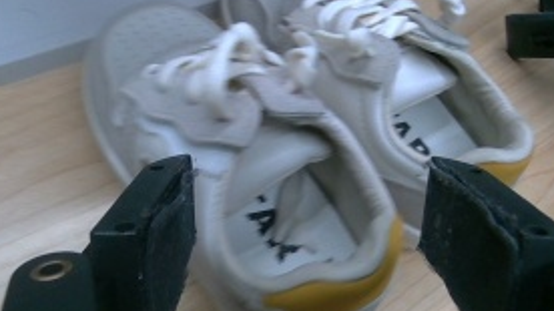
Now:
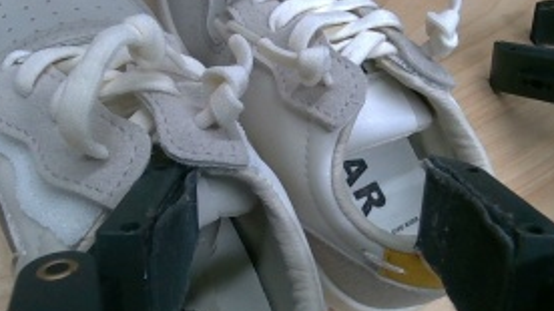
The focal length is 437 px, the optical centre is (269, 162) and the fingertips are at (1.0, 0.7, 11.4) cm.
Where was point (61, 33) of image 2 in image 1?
[172, 51]
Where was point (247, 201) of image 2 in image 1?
[326, 145]
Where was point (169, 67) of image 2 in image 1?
[258, 59]
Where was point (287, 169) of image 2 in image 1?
[349, 121]
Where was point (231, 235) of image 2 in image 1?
[314, 182]
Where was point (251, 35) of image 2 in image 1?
[308, 30]
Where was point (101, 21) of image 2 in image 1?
[197, 39]
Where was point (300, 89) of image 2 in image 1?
[349, 62]
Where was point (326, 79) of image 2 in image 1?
[368, 51]
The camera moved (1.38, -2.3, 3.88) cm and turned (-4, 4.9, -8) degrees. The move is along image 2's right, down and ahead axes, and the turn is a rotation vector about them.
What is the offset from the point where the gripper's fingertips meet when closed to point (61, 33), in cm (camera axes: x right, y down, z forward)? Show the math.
In image 1: (172, 51)
Lens distortion: small
Without the rotation = (172, 51) rotated by (4, -4.9, 8) degrees = (149, -1)
Disparity in x = 149 - 61 = 88 px
Pixels from centre = 149 - 269 = -120 px
Depth = (focal length × move right - pixels from centre × move ahead) / disparity = (437 × 1.38 - (-120) × 3.88) / 88 = (603.06 - (-465.6)) / 88 = 1068.66 / 88 = 12.1 cm
Right of the camera = (x - centre x) × depth / focal length = (61 - 269) × 12.1 / 437 = -5.8 cm
Down from the camera = (y - centre y) × depth / focal length = (33 - 162) × 12.1 / 437 = -3.6 cm
Offset = (right, down, depth) - fingertips = (-5.8, -3.6, 12.1) - (1.0, 0.7, 11.4) = (-6.8, -4.3, 0.7) cm
If I closed now, would that point be between the fingertips? no
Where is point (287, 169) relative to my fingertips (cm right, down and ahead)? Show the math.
In image 1: (349, 121)
Lens distortion: small
Without the rotation = (349, 121) rotated by (4, -4.9, 8) degrees = (318, 100)
Disparity in y = 100 - 169 = -69 px
Pixels from centre = 100 - 162 = -62 px
Depth = (focal length × move down - pixels from centre × move ahead) / disparity = (437 × (-2.3) - (-62) × 3.88) / (-69) = (-1005.1 - (-240.56)) / (-69) = -764.54 / (-69) = 11.1 cm
Right of the camera = (x - centre x) × depth / focal length = (287 - 269) × 11.1 / 437 = 0.5 cm
Down from the camera = (y - centre y) × depth / focal length = (169 - 162) × 11.1 / 437 = 0.2 cm
Offset = (right, down, depth) - fingertips = (0.5, 0.2, 11.1) - (1.0, 0.7, 11.4) = (-0.5, -0.5, -0.3) cm
If I closed now, would that point be between the fingertips? yes
